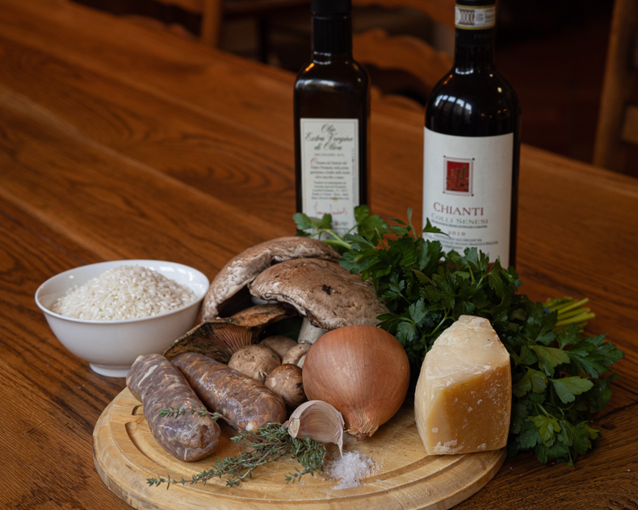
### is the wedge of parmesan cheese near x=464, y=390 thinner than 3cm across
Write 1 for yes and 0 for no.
0

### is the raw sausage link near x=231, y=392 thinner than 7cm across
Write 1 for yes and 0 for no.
1

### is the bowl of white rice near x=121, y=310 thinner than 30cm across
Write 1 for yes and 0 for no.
1

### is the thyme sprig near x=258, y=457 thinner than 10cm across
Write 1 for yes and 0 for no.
1

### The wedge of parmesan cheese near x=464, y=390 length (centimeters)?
Roughly 9.0cm at its longest.

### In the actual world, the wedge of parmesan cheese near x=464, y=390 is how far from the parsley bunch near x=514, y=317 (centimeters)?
Around 11.7cm, point to point.

